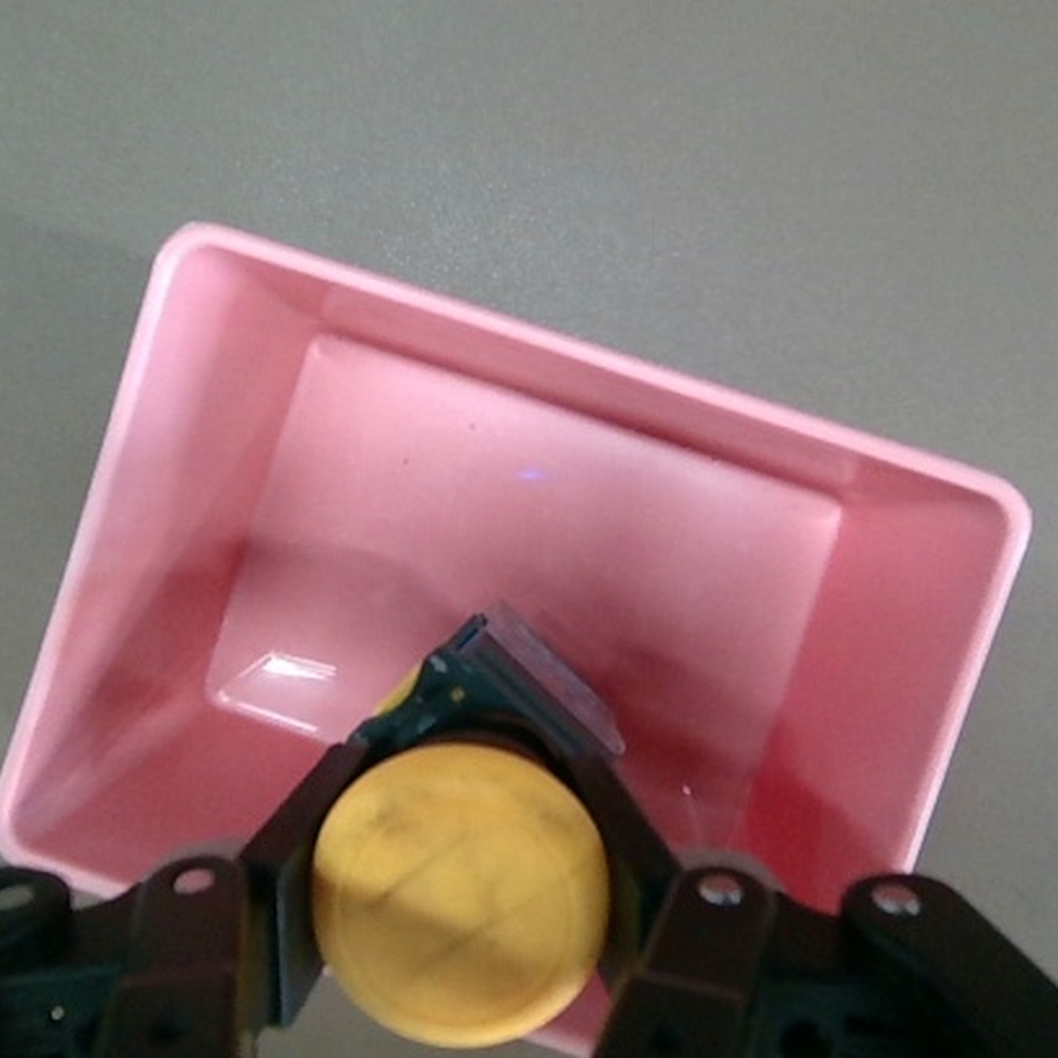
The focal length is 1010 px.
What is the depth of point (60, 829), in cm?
17.4
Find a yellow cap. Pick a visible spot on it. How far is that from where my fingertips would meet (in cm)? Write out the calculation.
Where the fingertips would meet: pixel (476, 805), depth: about 16.4 cm
Yellow cap: pixel (459, 865), depth: about 12.1 cm
Forward = object depth - fingertip depth = 12.1 - 16.4 = -4.3 cm
Right of the fingertips: about 0.1 cm
Down from the fingertips: about -0.8 cm
Distance = sqrt(forward^2 + right^2 + down^2) = sqrt((-4.3)^2 + 0.1^2 + (-0.8)^2) = 4.4 cm
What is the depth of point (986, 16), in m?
0.223
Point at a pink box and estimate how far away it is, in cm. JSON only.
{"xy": [347, 461], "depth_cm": 22.9}
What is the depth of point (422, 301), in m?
0.157
